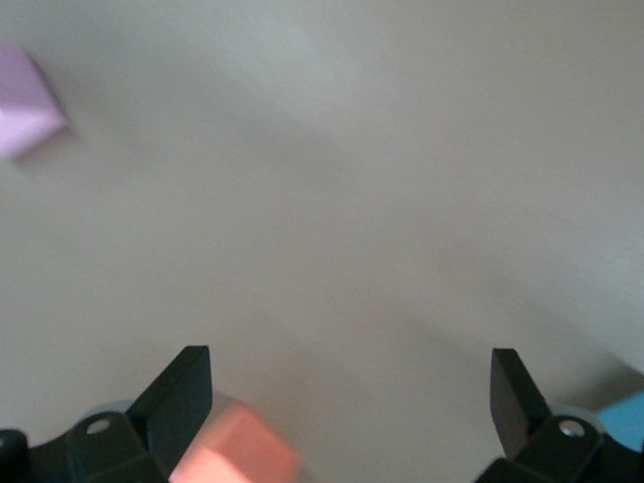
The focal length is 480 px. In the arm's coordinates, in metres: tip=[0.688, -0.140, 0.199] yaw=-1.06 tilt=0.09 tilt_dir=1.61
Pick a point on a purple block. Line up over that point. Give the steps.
Purple block: pixel (23, 115)
Where the gripper would land: (389, 264)
Error right in the image ≈ -0.260 m
Error up in the image ≈ 0.116 m
Image right, in the arm's axes = (cos(yaw), sin(yaw)) = (cos(-1.06), sin(-1.06)) = (0.489, -0.872)
Image up, in the arm's axes = (-sin(yaw), cos(yaw)) = (0.872, 0.489)
Move = error right × image right + error up × image up = -0.260 × (0.489, -0.872) + 0.116 × (0.872, 0.489) = (-0.026, 0.283) m
Goal = tip + move = (0.688, -0.140) + (-0.026, 0.283) = (0.662, 0.143) m
Length of the move = √((-0.026)² + 0.283²) = 0.284 m
Lined up to begin with (within 0.02 m)? 0.284 ≥ 0.02, so no
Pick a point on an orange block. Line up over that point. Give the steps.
Orange block: pixel (236, 450)
Where the gripper would land: (389, 264)
Error right in the image ≈ -0.108 m
Error up in the image ≈ -0.126 m
Image right, in the arm's axes = (cos(yaw), sin(yaw)) = (cos(-1.06), sin(-1.06)) = (0.489, -0.872)
Image up, in the arm's axes = (-sin(yaw), cos(yaw)) = (0.872, 0.489)
Move = error right × image right + error up × image up = -0.108 × (0.489, -0.872) + (-0.126) × (0.872, 0.489) = (-0.163, 0.033) m
Goal = tip + move = (0.688, -0.140) + (-0.163, 0.033) = (0.525, -0.107) m
Length of the move = √((-0.163)² + 0.033²) = 0.166 m
Lined up to begin with (within 0.02 m)? 0.166 ≥ 0.02, so no
